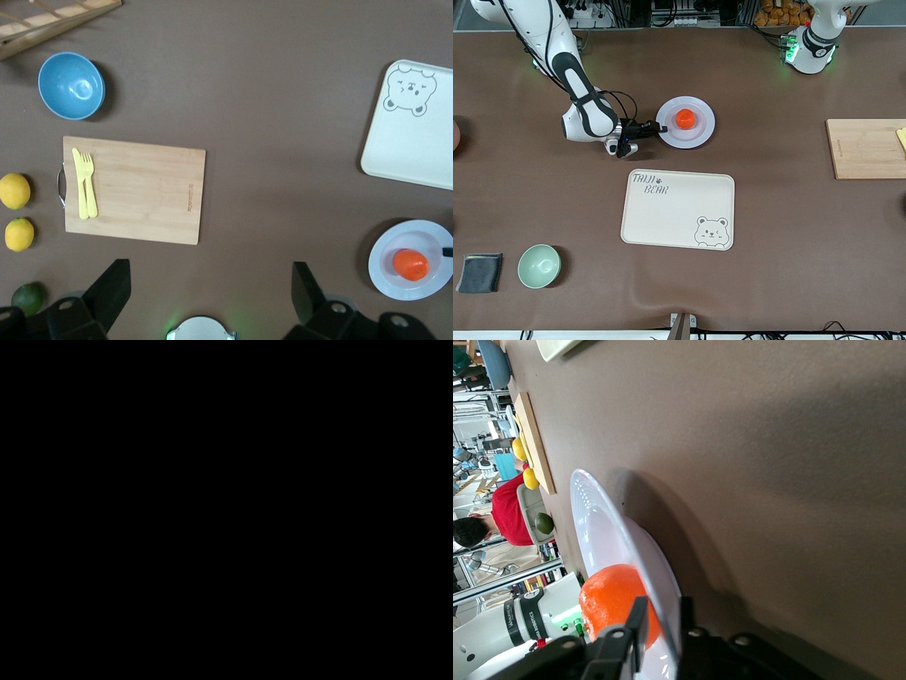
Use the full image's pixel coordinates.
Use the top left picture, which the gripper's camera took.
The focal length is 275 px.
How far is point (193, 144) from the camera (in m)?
0.647
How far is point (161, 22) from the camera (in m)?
0.591
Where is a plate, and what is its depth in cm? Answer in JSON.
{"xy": [388, 276], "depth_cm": 71.2}
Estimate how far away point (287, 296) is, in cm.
73.5
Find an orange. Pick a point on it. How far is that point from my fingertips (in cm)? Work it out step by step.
Where the fingertips would meet: at (211, 276), depth ≈ 16.4 cm
Orange: at (411, 265), depth ≈ 66.4 cm
Ahead = object depth - fingertip depth = 66.4 - 16.4 = 50.0 cm
Right of the fingertips ≈ 45.6 cm
Down from the fingertips ≈ 16.3 cm
Straight-line distance = √(ahead² + right² + down²) = √(50.0² + 45.6² + 16.3²) = 69.6 cm
